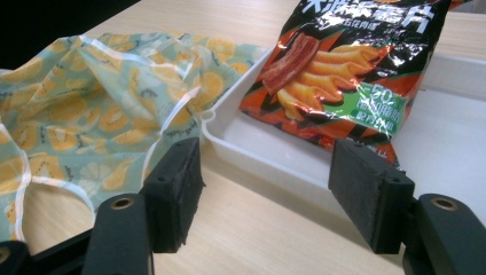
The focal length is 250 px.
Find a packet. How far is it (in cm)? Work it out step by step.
Location: (335, 88)
Endpoints: (280, 40), (418, 84)
Size in pixels = √((418 − 280)² + (84 − 40)²) = 145 px
Physical size ≈ 13.2 cm
Depth = focal length × physical size / size in pixels = 250 × 13.2 / 145 = 22.8 cm
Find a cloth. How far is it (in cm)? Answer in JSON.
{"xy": [81, 123], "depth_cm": 33.3}
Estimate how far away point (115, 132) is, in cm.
31.2
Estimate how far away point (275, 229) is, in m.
0.21
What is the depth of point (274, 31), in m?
0.42
